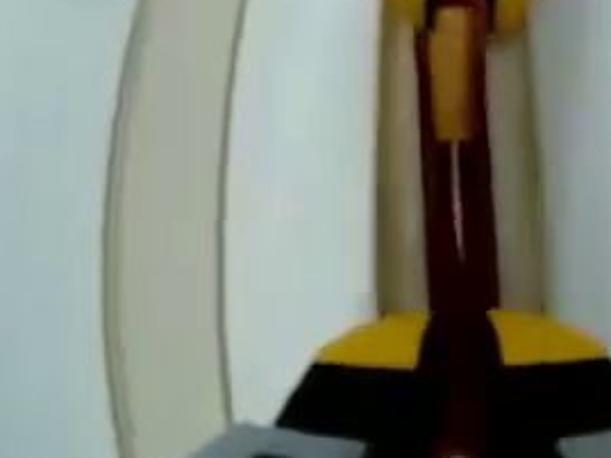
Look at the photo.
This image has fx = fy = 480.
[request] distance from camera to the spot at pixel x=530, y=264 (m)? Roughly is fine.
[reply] 0.14 m
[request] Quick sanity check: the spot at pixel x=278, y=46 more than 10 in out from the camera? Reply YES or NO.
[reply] NO
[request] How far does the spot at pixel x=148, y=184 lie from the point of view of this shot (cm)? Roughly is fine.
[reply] 18 cm
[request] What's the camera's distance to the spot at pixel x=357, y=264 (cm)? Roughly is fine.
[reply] 16 cm
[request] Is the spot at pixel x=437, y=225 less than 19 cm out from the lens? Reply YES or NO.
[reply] YES
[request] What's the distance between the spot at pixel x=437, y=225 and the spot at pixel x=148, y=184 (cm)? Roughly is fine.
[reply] 11 cm
